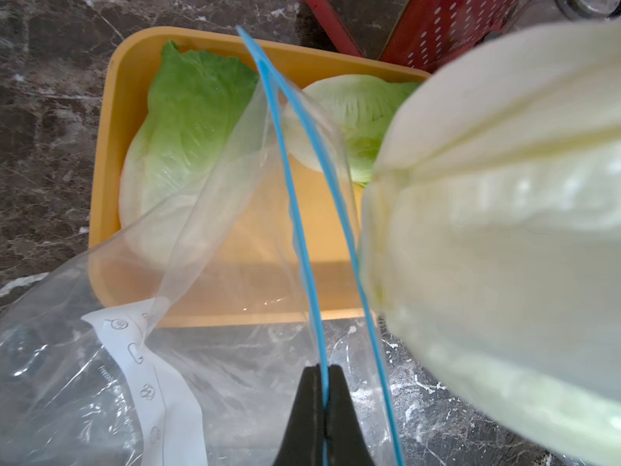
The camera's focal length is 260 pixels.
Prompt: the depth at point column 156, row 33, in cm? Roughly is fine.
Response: 24 cm

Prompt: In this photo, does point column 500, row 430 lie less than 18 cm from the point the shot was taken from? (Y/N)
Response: N

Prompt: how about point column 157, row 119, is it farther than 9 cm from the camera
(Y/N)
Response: Y

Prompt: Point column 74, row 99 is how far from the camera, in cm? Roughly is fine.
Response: 29 cm

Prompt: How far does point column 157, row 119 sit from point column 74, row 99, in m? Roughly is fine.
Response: 0.16 m

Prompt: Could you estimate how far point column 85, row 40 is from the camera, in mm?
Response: 298 mm

